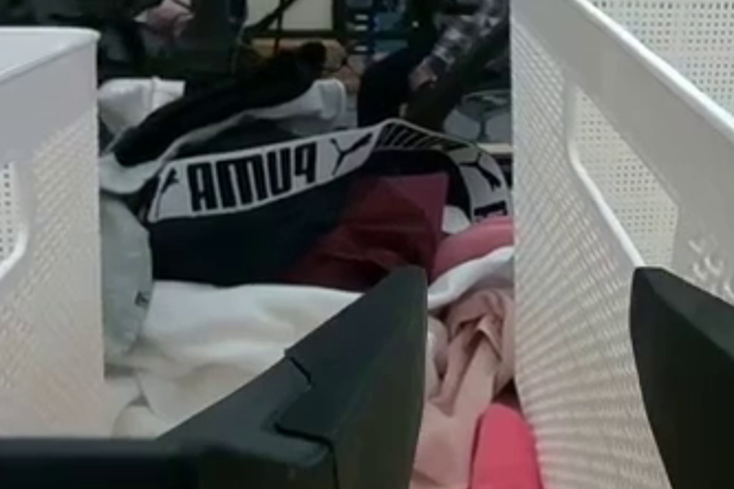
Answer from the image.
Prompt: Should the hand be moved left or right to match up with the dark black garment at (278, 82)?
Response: Left

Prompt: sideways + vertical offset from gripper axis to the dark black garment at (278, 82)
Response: Left: 14.4 cm and down: 5.1 cm

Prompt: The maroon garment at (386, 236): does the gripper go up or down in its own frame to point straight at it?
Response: Down

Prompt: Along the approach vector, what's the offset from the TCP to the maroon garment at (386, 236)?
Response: ~28.0 cm

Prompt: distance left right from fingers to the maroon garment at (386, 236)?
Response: Left: 5.9 cm

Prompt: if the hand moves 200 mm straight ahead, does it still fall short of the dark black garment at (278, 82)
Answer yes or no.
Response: Yes

